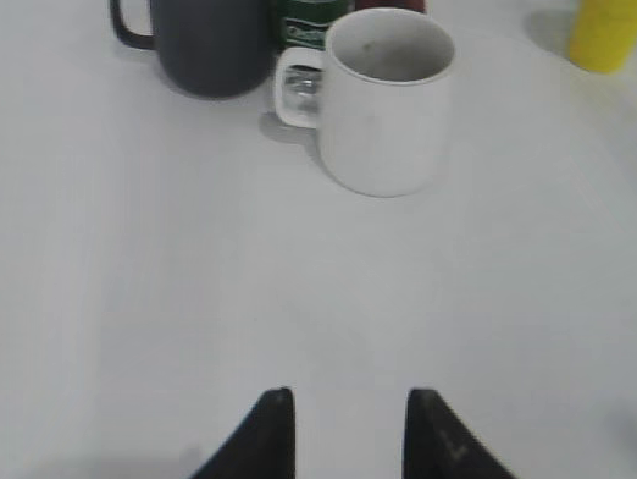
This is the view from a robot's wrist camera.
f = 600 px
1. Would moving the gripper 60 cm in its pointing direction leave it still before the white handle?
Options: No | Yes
No
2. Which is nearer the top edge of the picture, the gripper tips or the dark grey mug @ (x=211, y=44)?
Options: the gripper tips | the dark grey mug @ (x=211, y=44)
the dark grey mug @ (x=211, y=44)
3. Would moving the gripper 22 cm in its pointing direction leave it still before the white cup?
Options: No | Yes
Yes
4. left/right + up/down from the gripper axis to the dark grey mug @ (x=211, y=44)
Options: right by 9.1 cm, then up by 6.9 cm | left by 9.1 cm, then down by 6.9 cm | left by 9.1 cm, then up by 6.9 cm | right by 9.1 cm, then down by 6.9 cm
left by 9.1 cm, then up by 6.9 cm
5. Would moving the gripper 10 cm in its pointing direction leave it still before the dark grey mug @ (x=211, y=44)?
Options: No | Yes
Yes
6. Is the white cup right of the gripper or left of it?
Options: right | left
right
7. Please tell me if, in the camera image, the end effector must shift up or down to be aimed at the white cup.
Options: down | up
up
